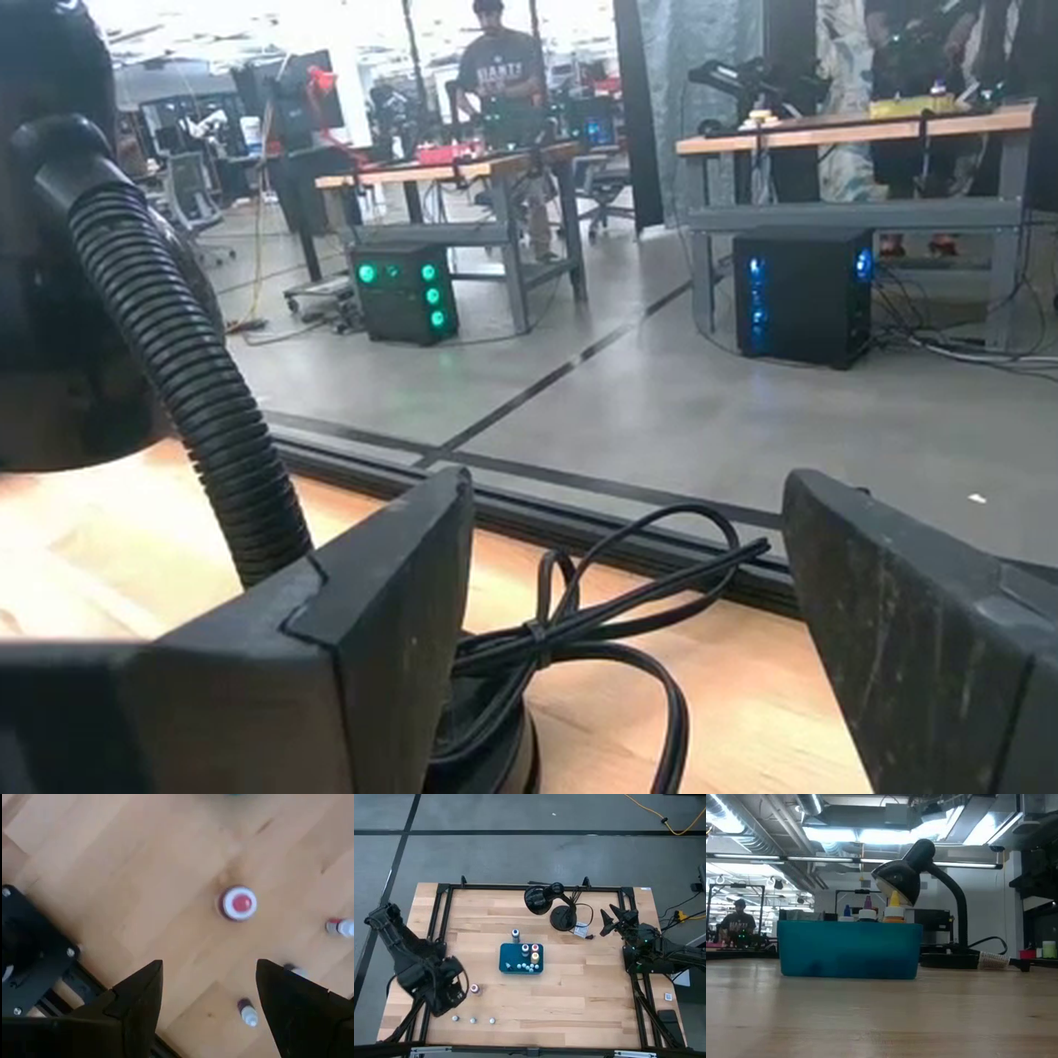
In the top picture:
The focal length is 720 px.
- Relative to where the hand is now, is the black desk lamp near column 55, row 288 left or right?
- Left.
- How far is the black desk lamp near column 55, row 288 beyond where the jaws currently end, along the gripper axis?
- 13 centimeters.
